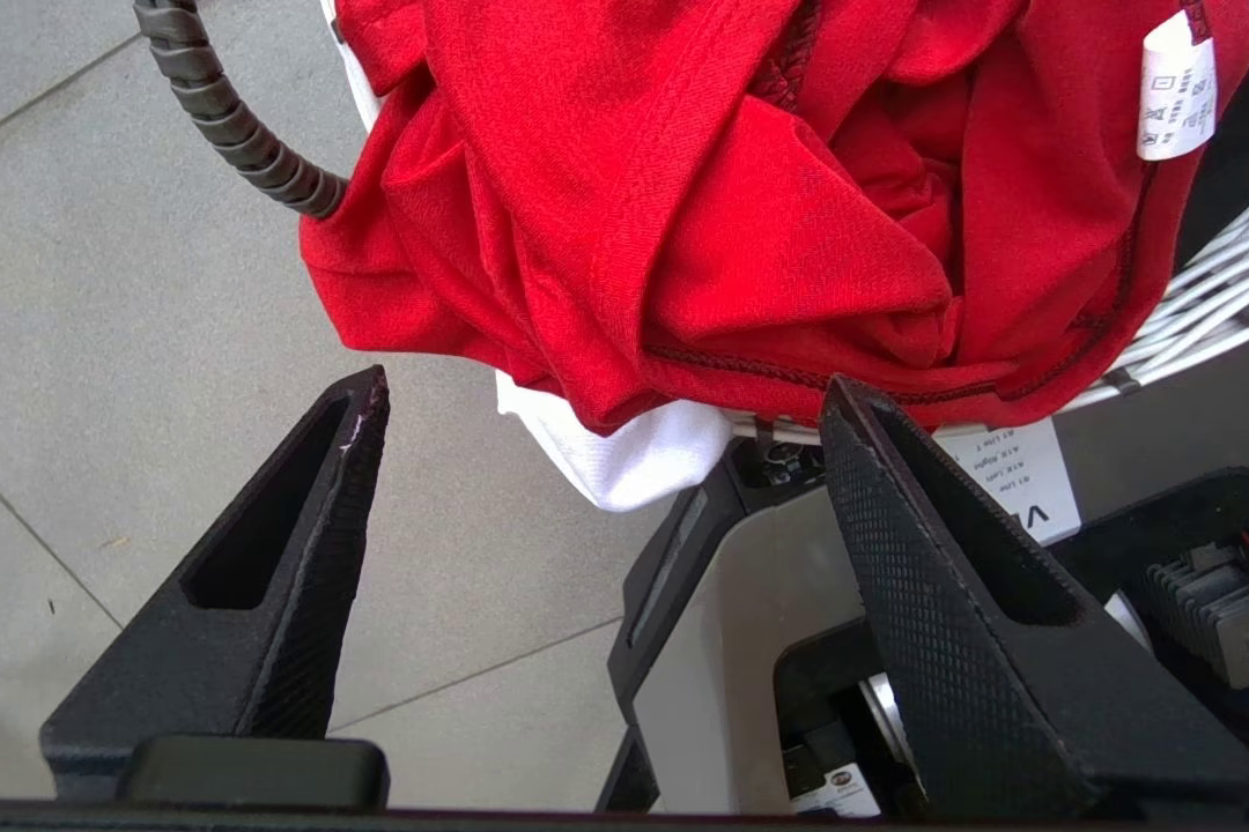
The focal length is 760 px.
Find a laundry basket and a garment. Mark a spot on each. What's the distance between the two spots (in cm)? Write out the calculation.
Laundry basket: pixel (1214, 313), depth ~ 24.7 cm
Garment: pixel (716, 200), depth ~ 14.3 cm
Difference across the image ~ 18.9 cm
Depth difference = 24.7 - 14.3 = 10.4 cm
Distance = sqrt(difference across the image**2 + depth difference**2) = sqrt(18.9**2 + 10.4**2) = 21.6 cm
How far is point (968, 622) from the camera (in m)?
0.079
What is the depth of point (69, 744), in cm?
6.3
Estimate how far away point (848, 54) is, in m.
0.152
